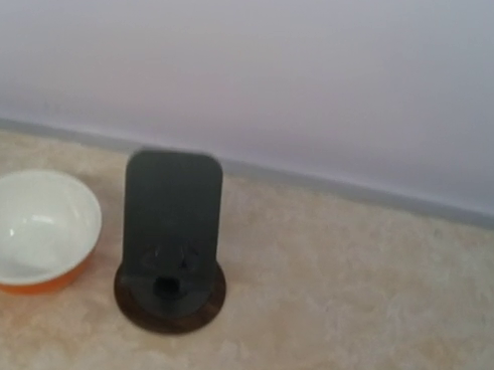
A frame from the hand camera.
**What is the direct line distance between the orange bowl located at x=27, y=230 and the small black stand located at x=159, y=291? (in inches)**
Around 5.0 inches.

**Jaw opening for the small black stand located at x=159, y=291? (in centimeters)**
Looks like 6.6 centimeters.

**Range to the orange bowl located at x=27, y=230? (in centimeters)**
Close to 42.6 centimeters.

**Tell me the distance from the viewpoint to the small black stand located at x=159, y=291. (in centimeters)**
Maybe 41.6 centimeters.

